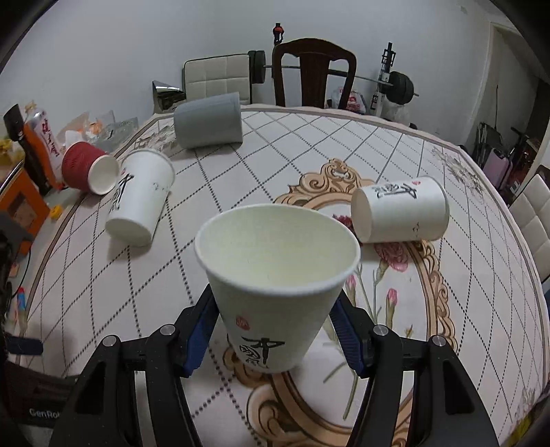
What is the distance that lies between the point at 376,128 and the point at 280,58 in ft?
2.374

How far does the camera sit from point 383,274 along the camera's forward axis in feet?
0.597

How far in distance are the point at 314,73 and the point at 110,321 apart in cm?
116.8

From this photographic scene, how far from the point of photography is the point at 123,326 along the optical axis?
0.473 ft

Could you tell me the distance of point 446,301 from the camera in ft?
0.520

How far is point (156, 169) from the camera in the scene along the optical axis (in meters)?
0.197

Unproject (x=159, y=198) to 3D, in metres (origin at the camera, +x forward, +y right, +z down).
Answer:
(0.200, -0.120, -0.038)

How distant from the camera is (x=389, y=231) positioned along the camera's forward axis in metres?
0.172

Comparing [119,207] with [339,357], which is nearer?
[339,357]

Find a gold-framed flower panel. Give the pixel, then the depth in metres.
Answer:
(405, 275), 0.181 metres

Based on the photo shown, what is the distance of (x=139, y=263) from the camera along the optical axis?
0.186 meters

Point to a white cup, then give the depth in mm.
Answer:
(140,197), 174 mm

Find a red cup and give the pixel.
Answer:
[81, 164]

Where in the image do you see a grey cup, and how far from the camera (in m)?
(207,120), 0.269 m

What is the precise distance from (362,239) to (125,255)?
0.250m

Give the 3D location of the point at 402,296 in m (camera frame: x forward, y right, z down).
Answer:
(0.167, 0.123, 0.060)

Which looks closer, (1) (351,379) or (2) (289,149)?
(1) (351,379)

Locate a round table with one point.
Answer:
(457,161)

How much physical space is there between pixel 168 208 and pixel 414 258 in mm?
289

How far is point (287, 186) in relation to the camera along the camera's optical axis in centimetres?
25.6

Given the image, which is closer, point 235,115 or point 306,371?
point 306,371

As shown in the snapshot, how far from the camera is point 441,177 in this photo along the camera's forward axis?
300 millimetres
